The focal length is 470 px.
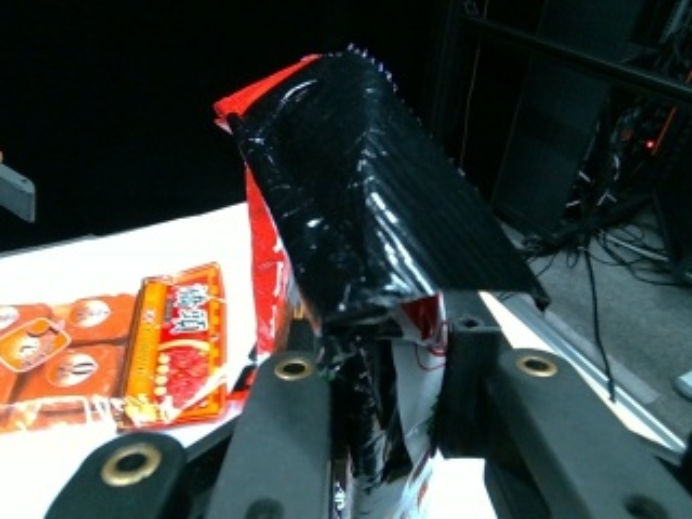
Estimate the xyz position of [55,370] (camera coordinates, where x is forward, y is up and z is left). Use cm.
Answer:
(39.4, -9.4, 24.5)

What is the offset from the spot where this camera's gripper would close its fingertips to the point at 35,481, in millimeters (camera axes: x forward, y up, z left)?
(227, -155, 235)

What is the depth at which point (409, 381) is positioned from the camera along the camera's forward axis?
7.6 centimetres

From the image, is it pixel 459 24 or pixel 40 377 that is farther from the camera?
pixel 459 24

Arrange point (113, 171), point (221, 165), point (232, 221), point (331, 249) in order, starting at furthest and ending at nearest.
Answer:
point (221, 165) → point (113, 171) → point (232, 221) → point (331, 249)

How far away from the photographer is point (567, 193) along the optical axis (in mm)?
1551

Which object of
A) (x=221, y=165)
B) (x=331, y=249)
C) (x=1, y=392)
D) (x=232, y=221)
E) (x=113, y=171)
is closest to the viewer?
(x=331, y=249)

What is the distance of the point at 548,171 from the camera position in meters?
1.549

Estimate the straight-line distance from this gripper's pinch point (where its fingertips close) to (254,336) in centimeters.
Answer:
37.0

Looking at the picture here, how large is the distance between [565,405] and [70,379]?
1.390ft

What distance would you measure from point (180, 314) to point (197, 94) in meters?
0.939

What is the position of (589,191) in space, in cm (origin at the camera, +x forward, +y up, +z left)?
(167.1, 24.3, -86.8)

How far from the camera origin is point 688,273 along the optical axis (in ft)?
5.467

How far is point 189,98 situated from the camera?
1.228m

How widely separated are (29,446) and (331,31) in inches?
48.99

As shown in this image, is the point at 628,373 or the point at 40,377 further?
the point at 628,373

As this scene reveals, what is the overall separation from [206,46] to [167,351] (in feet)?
3.239

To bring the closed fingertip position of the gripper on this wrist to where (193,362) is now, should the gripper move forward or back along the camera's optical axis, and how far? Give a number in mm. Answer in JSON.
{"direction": "forward", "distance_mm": 313}

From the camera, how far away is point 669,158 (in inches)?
70.03

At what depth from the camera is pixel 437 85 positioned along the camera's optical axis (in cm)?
143.0

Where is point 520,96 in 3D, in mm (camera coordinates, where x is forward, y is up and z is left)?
(1432, 499, -532)

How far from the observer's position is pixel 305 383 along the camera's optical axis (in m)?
0.071

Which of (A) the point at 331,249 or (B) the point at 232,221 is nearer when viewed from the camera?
(A) the point at 331,249

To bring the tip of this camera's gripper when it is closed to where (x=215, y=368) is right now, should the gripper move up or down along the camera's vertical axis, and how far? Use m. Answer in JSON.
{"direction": "down", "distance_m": 0.092}

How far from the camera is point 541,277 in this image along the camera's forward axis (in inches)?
63.75

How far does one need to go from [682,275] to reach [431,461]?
1.877m

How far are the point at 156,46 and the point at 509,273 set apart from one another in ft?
4.156
